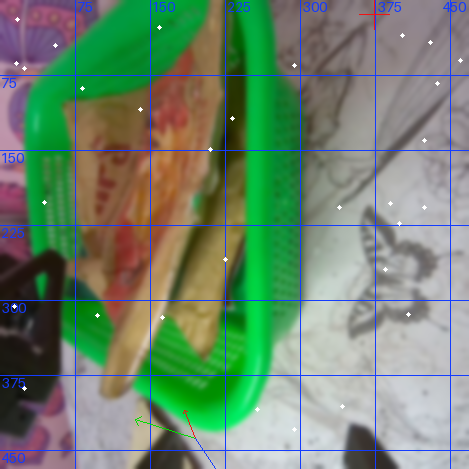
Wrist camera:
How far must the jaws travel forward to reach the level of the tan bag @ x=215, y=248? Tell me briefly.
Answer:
Still 15.7 centimetres.
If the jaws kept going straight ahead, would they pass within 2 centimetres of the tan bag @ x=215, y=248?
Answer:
no
